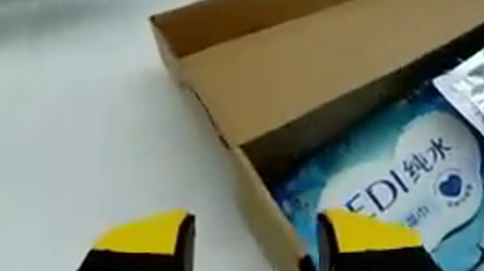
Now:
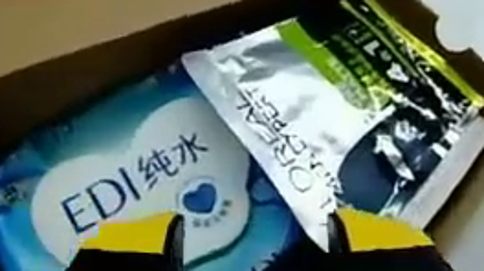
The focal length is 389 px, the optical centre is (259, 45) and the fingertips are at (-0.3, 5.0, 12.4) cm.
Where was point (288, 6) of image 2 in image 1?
out of view
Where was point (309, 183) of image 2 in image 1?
out of view
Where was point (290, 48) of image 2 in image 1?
out of view
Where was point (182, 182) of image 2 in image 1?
[437, 175]
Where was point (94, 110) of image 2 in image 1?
[360, 128]
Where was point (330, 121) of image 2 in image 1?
out of view
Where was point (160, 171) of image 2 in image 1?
[420, 169]
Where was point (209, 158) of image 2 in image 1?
[453, 155]
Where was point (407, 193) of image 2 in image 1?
out of view
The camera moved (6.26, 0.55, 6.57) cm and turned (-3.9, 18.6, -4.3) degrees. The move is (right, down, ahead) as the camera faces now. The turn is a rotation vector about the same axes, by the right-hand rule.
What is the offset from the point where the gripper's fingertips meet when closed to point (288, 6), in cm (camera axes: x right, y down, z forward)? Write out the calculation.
Same point in image 1: out of view, so can't triangulate
Depth by eye ≈ 22.7 cm
Right of the camera = (x − centre x) × depth ÷ focal length = (288 − 259) × 22.7 ÷ 389 = 1.7 cm
Down from the camera = (y − centre y) × depth ÷ focal length = (6 − 45) × 22.7 ÷ 389 = -2.3 cm
From the fingertips = (right, down, depth) − fingertips = (1.7, -2.3, 22.7) − (-0.3, 5.0, 12.4) = (2.0, -7.3, 10.3) cm
Between the fingers? no
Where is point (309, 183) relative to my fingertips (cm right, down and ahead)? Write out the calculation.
Same point in image 1: out of view, so can't triangulate
Depth by eye ≈ 15.5 cm
Right of the camera ≈ 2.1 cm
Down from the camera ≈ 5.8 cm
From the fingertips = (right, down, depth) − fingertips = (2.1, 5.8, 15.5) − (-0.3, 5.0, 12.4) = (2.4, 0.8, 3.1) cm
Between the fingers? no
